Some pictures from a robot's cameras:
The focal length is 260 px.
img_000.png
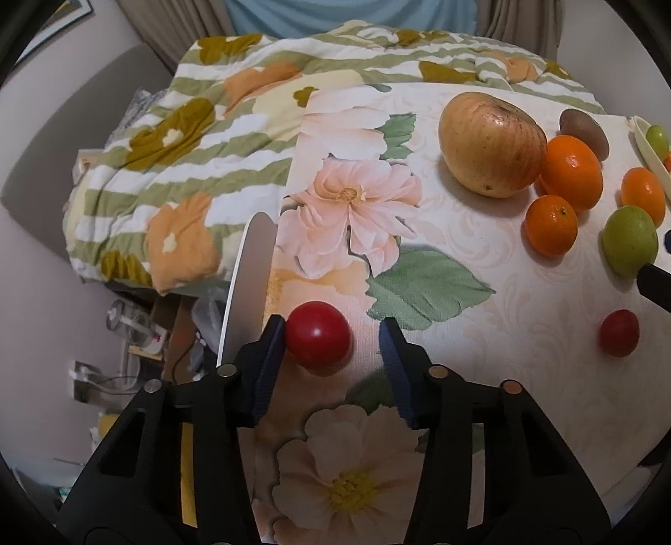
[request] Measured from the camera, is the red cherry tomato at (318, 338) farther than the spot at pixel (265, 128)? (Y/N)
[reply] N
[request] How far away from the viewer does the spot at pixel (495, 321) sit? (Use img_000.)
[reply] 11.4 cm
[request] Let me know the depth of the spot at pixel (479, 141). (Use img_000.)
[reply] 10.9 cm
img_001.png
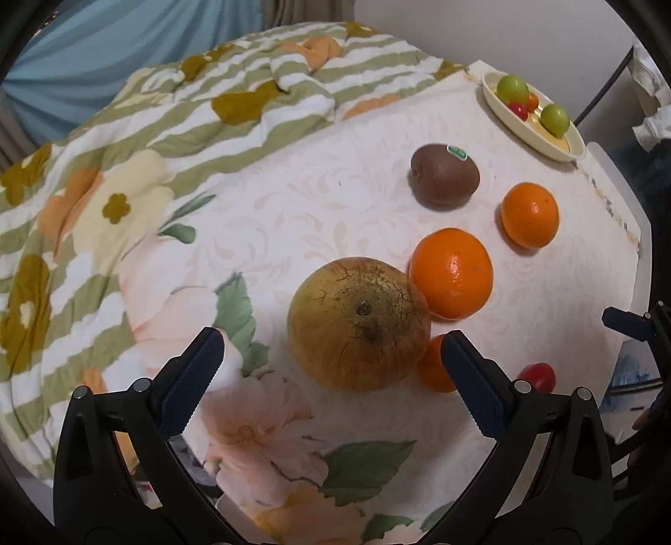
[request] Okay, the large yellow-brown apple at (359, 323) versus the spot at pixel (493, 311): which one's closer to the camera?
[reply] the large yellow-brown apple at (359, 323)
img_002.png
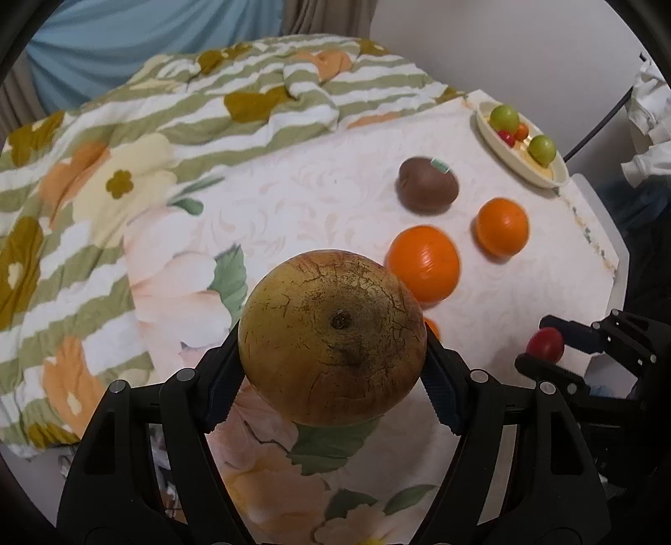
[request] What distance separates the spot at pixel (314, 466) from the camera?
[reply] 13.3 cm
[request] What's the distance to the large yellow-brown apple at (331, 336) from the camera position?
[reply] 7.3 cm
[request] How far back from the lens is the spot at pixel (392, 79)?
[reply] 70.0 cm
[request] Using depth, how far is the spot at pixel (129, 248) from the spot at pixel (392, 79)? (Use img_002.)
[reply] 87.6 cm
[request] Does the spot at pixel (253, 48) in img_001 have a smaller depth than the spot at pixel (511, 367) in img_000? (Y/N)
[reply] N
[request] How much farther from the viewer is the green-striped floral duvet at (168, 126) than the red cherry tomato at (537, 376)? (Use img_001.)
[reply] 34.2 cm
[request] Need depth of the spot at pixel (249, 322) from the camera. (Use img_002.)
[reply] 8.0 cm
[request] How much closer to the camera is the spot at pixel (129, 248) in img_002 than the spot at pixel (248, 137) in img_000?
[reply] 35.8 cm
